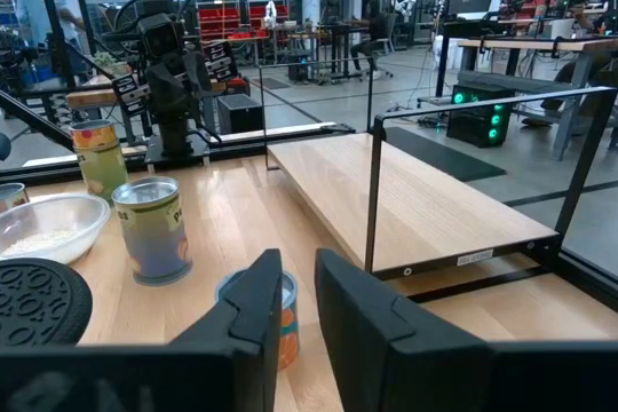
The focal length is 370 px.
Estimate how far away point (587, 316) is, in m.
0.314
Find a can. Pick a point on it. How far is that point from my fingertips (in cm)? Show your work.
Where the fingertips would meet: pixel (300, 270), depth ≈ 10.9 cm
Can: pixel (145, 198), depth ≈ 36.3 cm
Forward = object depth − fingertip depth = 36.3 − 10.9 = 25.4 cm
Right of the fingertips ≈ -12.6 cm
Down from the fingertips ≈ -2.7 cm
Total distance = √(forward² + right² + down²) = √(25.4² + (-12.6)² + (-2.7)²) = 28.5 cm
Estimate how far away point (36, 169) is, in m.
0.729
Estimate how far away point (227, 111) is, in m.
2.215
